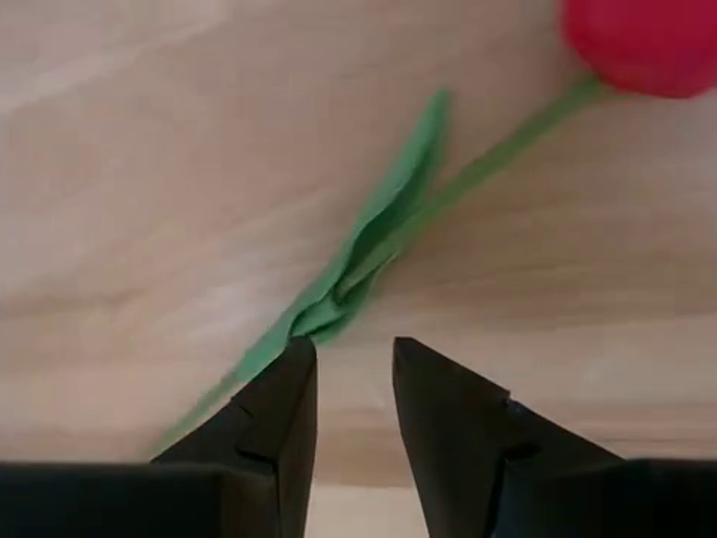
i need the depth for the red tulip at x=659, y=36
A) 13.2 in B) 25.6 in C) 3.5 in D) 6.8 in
C
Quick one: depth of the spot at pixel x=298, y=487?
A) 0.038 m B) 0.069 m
B
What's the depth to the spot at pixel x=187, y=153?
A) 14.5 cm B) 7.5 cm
A
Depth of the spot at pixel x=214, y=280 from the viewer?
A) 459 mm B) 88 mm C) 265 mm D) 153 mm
D
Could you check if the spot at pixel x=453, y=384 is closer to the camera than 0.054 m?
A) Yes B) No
B
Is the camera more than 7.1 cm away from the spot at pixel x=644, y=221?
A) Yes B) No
A
